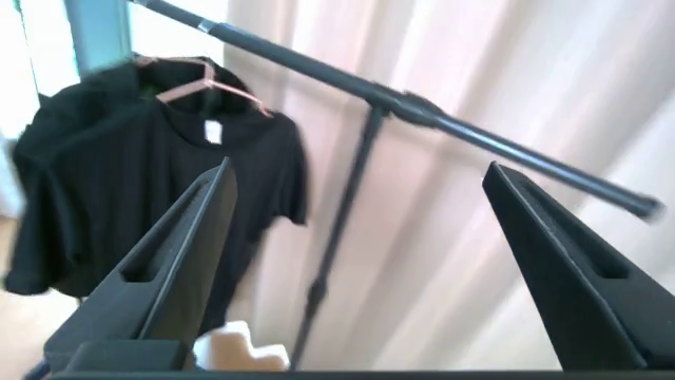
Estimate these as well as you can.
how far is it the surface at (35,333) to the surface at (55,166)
That's roughly 100.8 cm.

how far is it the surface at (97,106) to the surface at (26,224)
That's roughly 23.0 cm.

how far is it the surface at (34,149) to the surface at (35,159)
That's roughly 1.5 cm.

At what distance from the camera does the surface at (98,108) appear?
53.1 cm, roughly.

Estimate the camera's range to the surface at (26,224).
Roughly 55.2 cm.

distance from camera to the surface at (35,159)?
That's 48.9 cm.

